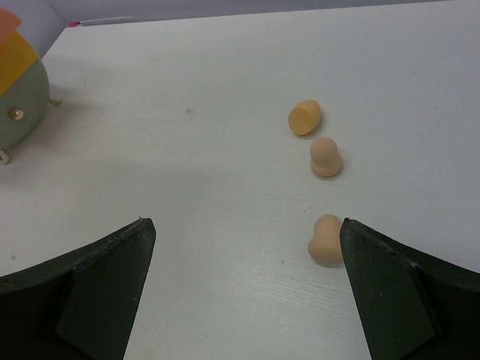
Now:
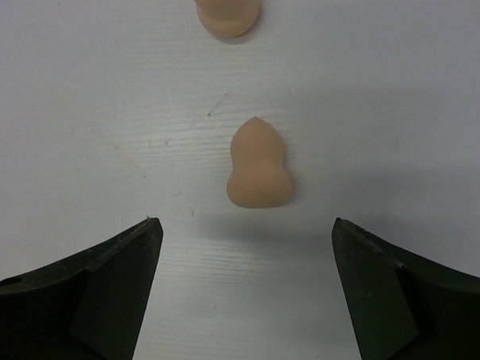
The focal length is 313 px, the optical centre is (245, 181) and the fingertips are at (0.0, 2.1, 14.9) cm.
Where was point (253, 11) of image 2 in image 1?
[338, 166]
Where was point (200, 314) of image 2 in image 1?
[271, 328]
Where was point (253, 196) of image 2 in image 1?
[323, 249]
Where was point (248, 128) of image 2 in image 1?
[325, 215]
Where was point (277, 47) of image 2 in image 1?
[348, 185]
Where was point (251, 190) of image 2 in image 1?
[322, 245]
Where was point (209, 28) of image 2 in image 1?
[314, 170]
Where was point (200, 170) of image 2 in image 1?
[293, 238]
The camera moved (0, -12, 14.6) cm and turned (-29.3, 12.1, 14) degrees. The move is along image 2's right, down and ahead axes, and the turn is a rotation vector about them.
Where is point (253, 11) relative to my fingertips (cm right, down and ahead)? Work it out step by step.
Match in image 1: (338, 166)
Lens distortion: small
With the camera's turn undone = (338, 166) rotated by (29.3, -12.1, -14) degrees = (250, -28)
Shift in y = -28 − 11 = -39 px
Pixels from centre = -28 − 181 = -209 px
Depth = (focal length × move down − pixels from centre × move ahead) ÷ shift = (313 × (-12) − (-209) × 14.6) ÷ (-39) = (-3756 − (-3051.4)) ÷ (-39) = -704.6 ÷ (-39) = 18.1 cm
Right of the camera = (x − centre x) × depth ÷ focal length = (253 − 245) × 18.1 ÷ 313 = 0.5 cm
Down from the camera = (y − centre y) × depth ÷ focal length = (11 − 181) × 18.1 ÷ 313 = -9.8 cm
From the fingertips = (right, down, depth) − fingertips = (0.5, -9.8, 18.1) − (0.0, 2.1, 14.9) = (0.5, -11.9, 3.2) cm
If I closed now, would that point be between the fingertips? no
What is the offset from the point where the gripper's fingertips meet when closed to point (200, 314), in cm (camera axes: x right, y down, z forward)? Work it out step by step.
Match in image 1: (271, 328)
Lens distortion: small
With the camera's turn undone = (271, 328) rotated by (29.3, -12.1, -14) degrees = (217, 157)
Shift in y = 157 − 314 = -157 px
Pixels from centre = 157 − 181 = -24 px
Depth = (focal length × move down − pixels from centre × move ahead) ÷ shift = (313 × (-12) − (-24) × 14.6) ÷ (-157) = (-3756 − (-350.4)) ÷ (-157) = -3405.6 ÷ (-157) = 21.7 cm
Right of the camera = (x − centre x) × depth ÷ focal length = (200 − 245) × 21.7 ÷ 313 = -3.1 cm
Down from the camera = (y − centre y) × depth ÷ focal length = (314 − 181) × 21.7 ÷ 313 = 9.2 cm
From the fingertips = (right, down, depth) − fingertips = (-3.1, 9.2, 21.7) − (0.0, 2.1, 14.9) = (-3.1, 7.1, 6.8) cm
If I closed now, would that point be between the fingertips? no
